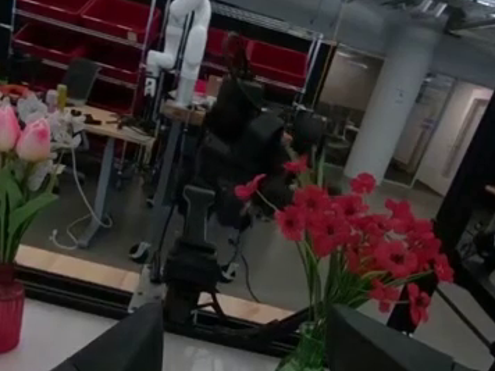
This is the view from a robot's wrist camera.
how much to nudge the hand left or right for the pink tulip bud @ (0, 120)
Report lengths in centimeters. left: 21.8 centimeters
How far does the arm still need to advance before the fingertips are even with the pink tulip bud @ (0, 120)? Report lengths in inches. 14.3 inches
